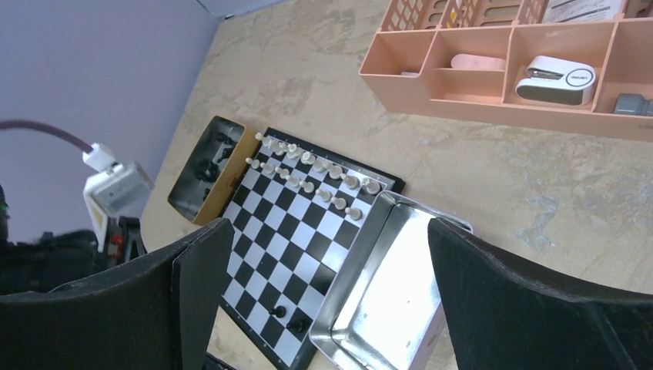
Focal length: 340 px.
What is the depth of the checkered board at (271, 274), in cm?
47.6
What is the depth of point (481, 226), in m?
0.362
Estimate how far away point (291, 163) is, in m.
0.525
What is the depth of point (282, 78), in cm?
64.0
